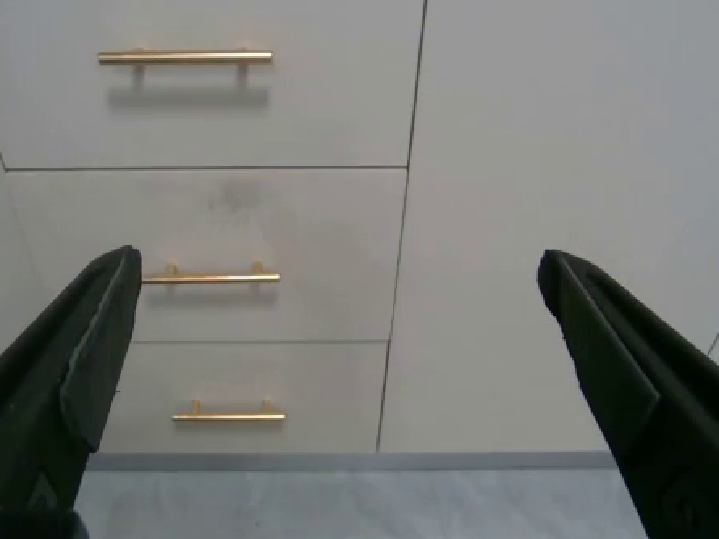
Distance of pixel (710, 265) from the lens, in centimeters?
68.7 centimeters.
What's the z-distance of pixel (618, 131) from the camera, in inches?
22.6 inches.
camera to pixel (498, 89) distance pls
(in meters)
0.535 meters.
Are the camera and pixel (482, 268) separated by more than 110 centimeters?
No.
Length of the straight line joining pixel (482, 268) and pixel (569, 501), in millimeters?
412 millimeters.
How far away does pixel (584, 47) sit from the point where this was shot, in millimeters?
523 millimeters.
